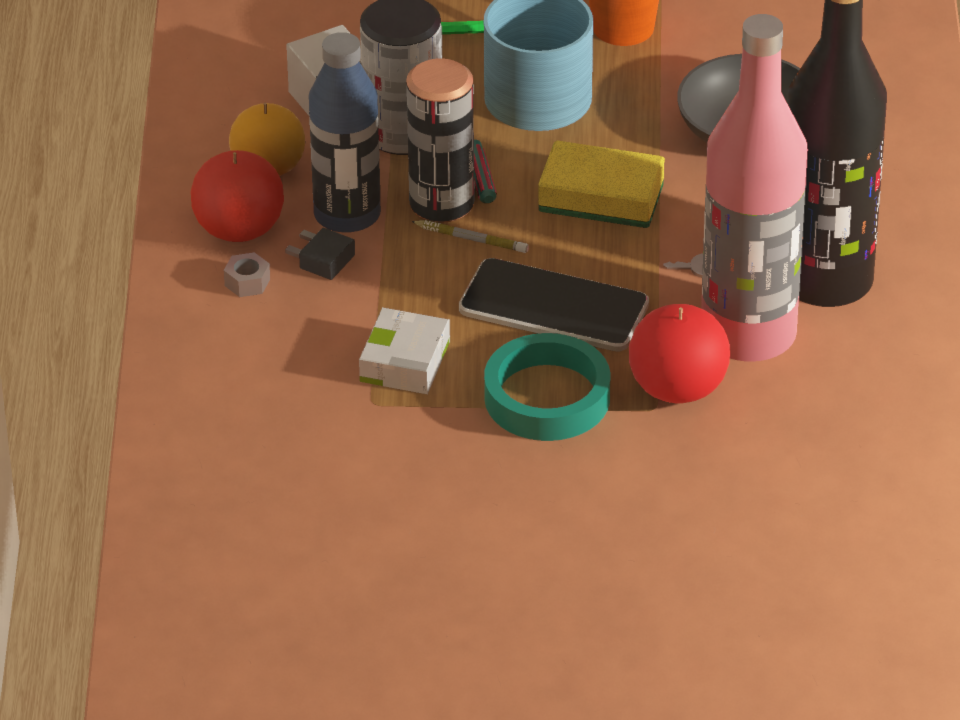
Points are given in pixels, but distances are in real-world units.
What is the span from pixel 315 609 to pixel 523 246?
1.411 feet

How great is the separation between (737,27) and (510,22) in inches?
8.27

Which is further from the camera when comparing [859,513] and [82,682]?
[82,682]

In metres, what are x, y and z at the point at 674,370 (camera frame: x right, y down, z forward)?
(0.148, 0.008, 3.226)

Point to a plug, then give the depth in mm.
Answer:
[324,252], 3382 mm

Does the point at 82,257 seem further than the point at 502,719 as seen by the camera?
Yes

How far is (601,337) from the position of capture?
3319 millimetres

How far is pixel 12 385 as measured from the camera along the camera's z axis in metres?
4.372

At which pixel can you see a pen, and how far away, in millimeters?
(473, 235), 3414 millimeters

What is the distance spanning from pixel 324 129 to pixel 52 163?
132.4 cm

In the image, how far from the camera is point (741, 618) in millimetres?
3101

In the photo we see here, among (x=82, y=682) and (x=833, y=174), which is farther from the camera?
(x=82, y=682)

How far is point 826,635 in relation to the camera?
10.130 feet

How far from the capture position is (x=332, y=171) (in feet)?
11.113

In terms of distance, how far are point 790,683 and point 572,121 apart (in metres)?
0.660

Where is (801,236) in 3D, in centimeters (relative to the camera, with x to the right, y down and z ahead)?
(24.8, -9.5, 325.9)

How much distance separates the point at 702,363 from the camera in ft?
10.591

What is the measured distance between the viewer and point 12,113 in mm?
4705

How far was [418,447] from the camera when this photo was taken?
3.239 m
